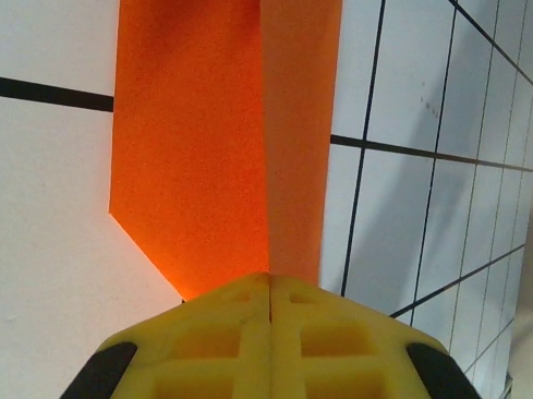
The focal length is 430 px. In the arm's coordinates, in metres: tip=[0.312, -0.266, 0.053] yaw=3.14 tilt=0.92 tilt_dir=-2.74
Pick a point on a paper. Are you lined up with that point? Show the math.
Paper: pixel (197, 95)
Going straight down, the gripper lands at: (148, 248)
Error right in the image: about 0.018 m
Error up in the image: about 0.042 m
Image right, in the arm's axes = (cos(yaw), sin(yaw)) = (cos(3.14), sin(3.14)) = (-1.000, 0.002)
Image up, in the arm's axes = (-sin(yaw), cos(yaw)) = (-0.002, -1.000)
Move = error right * image right + error up * image up = 0.018 * (-1.000, 0.002) + 0.042 * (-0.002, -1.000) = (-0.018, -0.042) m
New position = tip + move = (0.312, -0.266) + (-0.018, -0.042) = (0.294, -0.308) m
Distance to move = sqrt((-0.018)^2 + (-0.042)^2) = 0.046 m
Lined up (within 0.02 m)? 0.046 >= 0.02, so no
